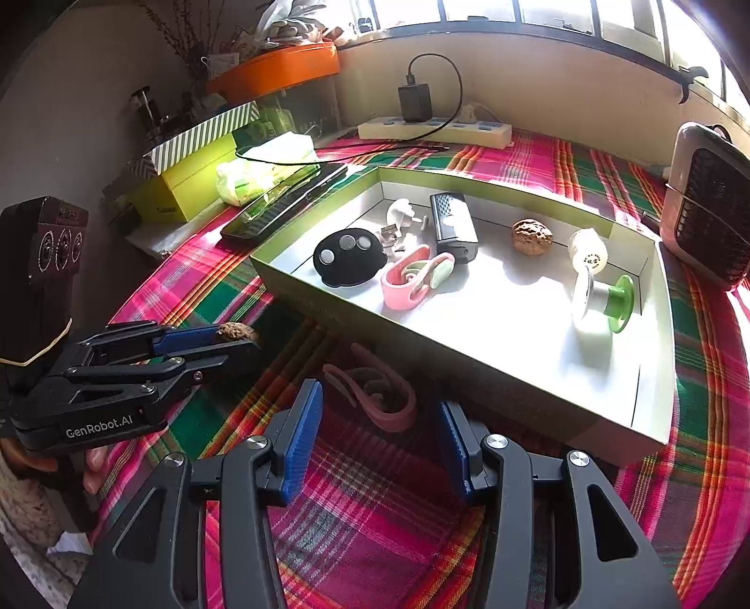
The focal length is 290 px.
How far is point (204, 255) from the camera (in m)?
0.274
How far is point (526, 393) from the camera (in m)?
0.094
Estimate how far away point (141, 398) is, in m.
0.080
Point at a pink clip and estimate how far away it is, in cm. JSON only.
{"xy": [404, 290], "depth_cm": 15.6}
